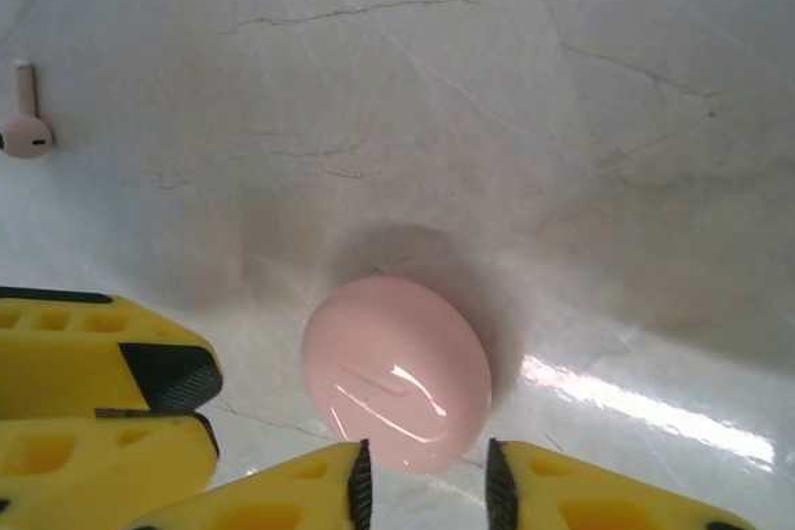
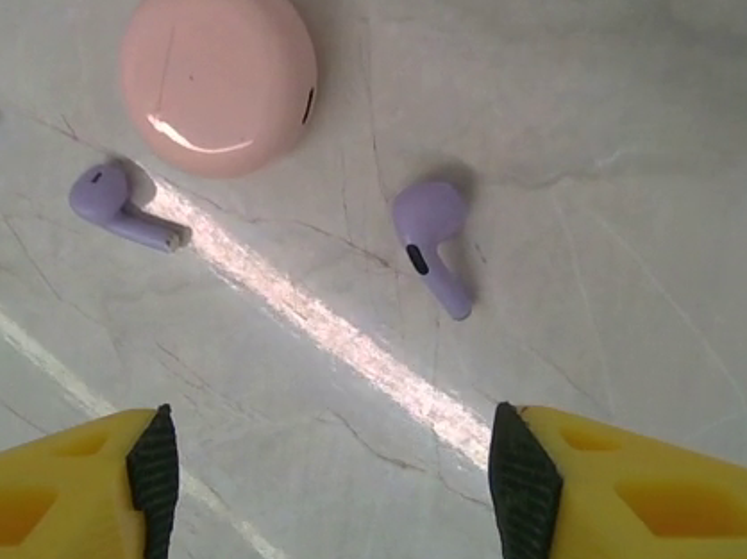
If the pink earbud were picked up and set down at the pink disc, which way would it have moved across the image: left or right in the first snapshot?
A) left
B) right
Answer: B
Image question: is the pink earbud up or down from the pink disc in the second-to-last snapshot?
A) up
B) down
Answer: A
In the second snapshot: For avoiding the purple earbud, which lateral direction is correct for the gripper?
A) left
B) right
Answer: A
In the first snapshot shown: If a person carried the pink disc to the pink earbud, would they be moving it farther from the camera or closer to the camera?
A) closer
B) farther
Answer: B
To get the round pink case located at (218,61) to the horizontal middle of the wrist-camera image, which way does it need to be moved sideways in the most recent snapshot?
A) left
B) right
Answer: B
